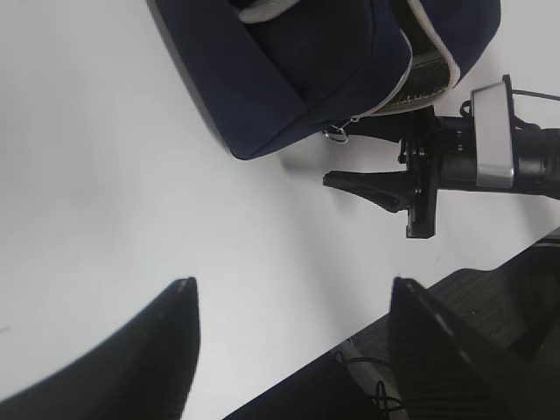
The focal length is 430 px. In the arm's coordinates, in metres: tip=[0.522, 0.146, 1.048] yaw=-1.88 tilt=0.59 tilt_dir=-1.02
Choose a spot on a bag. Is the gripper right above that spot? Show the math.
Bag: pixel (276, 80)
Where the gripper would land: (156, 249)
Gap right in the picture ≈ 0.064 m
Gap up in the picture ≈ 0.124 m
Picture right, in the arm's axes = (cos(yaw), sin(yaw)) = (cos(-1.88), sin(-1.88)) = (-0.304, -0.953)
Picture up, in the arm's axes = (-sin(yaw), cos(yaw)) = (0.953, -0.304)
Move = gap right * picture right + gap up * picture up = 0.064 * (-0.304, -0.953) + 0.124 * (0.953, -0.304) = (0.099, -0.099) m
New position = tip + move = (0.522, 0.146) + (0.099, -0.099) = (0.621, 0.047) m
Length of the move = sqrt(0.099^2 + (-0.099)^2) = 0.140 m
Lined up (within 0.02 m)? 0.140 >= 0.02, so no
